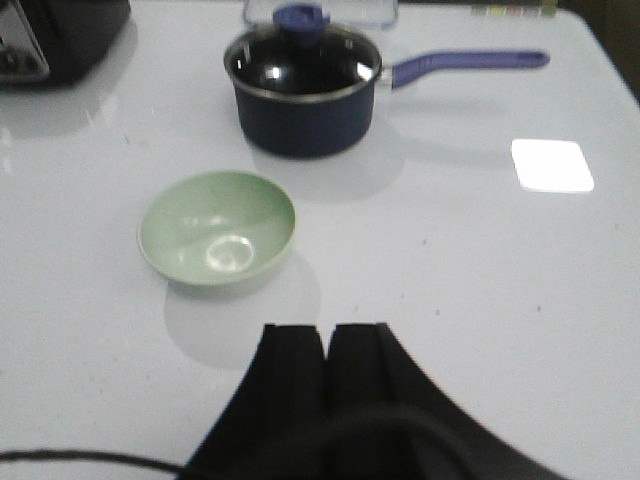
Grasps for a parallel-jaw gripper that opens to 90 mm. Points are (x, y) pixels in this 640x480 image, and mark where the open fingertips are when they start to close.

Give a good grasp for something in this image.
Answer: [[125, 251], [178, 247]]

